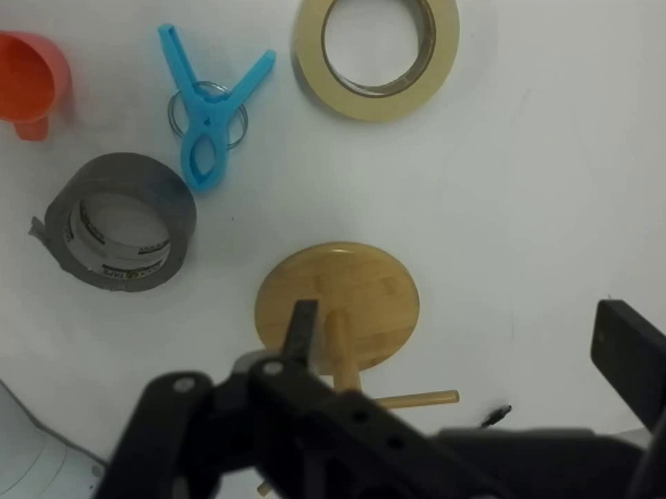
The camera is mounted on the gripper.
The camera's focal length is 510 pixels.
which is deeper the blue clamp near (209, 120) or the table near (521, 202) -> the table
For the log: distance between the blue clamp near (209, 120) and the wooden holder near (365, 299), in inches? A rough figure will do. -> approximately 9 in
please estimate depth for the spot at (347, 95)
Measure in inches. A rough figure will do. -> approximately 15 in
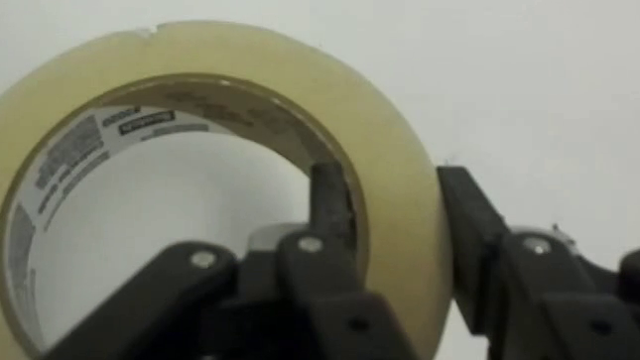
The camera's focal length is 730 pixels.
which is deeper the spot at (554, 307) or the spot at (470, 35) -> the spot at (470, 35)
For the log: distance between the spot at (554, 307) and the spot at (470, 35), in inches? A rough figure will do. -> approximately 7 in
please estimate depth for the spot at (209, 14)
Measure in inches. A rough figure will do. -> approximately 10 in
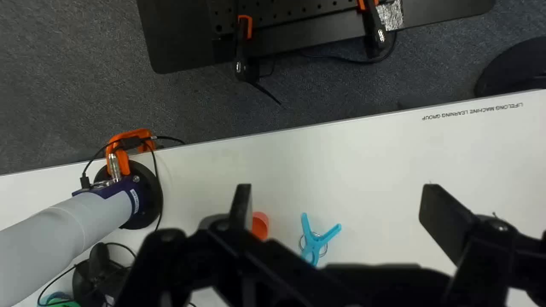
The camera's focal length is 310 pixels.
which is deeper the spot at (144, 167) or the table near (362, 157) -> the spot at (144, 167)
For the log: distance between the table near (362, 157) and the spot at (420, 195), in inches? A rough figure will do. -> approximately 5 in
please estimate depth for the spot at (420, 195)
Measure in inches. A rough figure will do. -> approximately 23 in
